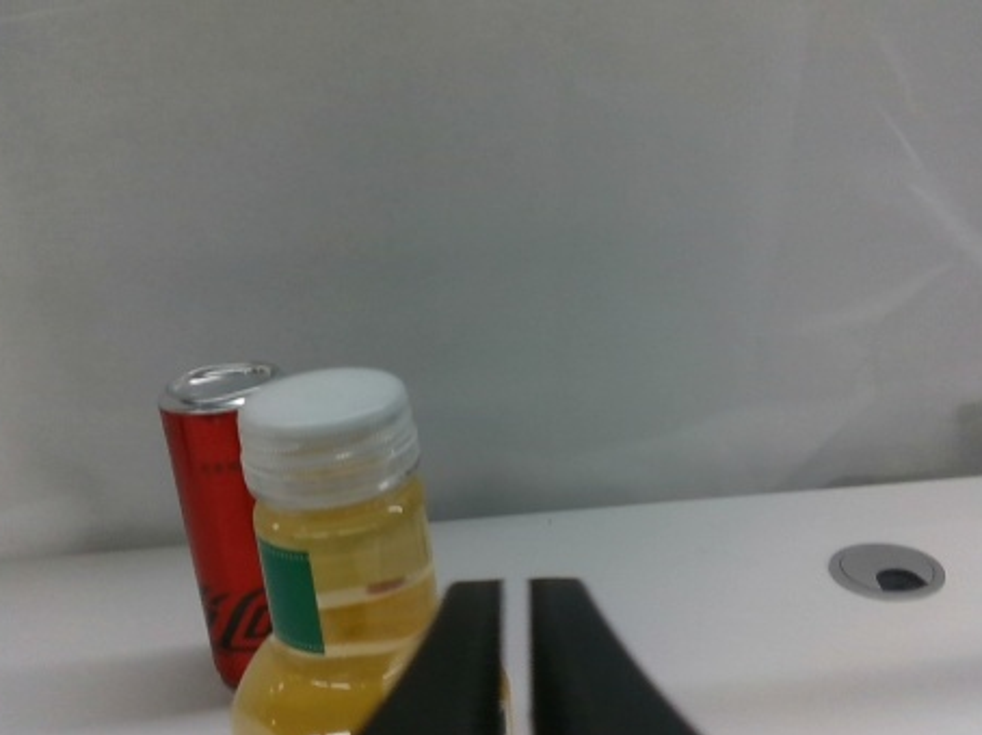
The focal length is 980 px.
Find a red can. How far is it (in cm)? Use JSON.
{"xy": [206, 396], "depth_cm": 42.1}
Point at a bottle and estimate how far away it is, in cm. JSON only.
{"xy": [329, 442], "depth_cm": 21.1}
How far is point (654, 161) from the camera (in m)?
0.568
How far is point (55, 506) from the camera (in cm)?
62.0
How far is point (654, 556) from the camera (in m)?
0.552
